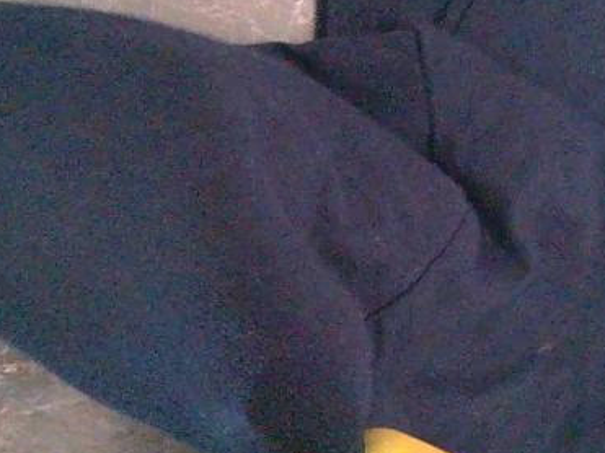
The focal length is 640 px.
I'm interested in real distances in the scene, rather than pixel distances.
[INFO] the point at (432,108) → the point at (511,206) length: 4.2cm.
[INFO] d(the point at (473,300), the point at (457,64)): 7.7cm.
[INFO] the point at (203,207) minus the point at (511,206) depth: -5.5cm.
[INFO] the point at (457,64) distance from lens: 20.1cm.
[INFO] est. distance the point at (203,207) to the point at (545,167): 12.3cm.
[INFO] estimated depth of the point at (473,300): 20.8cm.
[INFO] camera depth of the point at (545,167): 21.4cm.
